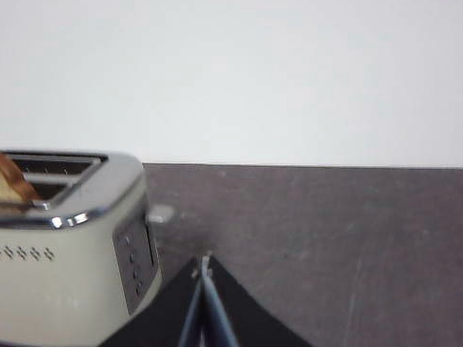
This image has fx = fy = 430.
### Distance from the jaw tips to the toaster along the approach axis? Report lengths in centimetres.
About 23.2 centimetres, forward only.

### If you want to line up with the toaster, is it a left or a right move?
My answer: left.

